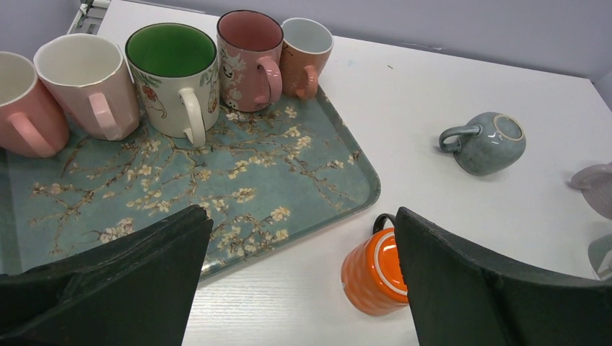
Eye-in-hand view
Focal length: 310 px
Prompt: Find the depth of the point at 25,72. Round it.
Response: Around 33 cm.

Prompt: how much further back is the point at 127,94 compared to the point at 556,280
Round it.
Response: The point at 127,94 sits 30 cm further back.

Prompt: So how far away from us is the point at 349,167 in this picture? Round it.
Response: Depth: 48 cm.

Prompt: Depth reading at the point at 17,160? Round it.
Response: Estimated at 37 cm.

Prompt: I wonder if the point at 546,259 is further away from the camera than the point at 430,256. Yes or no?
Response: yes

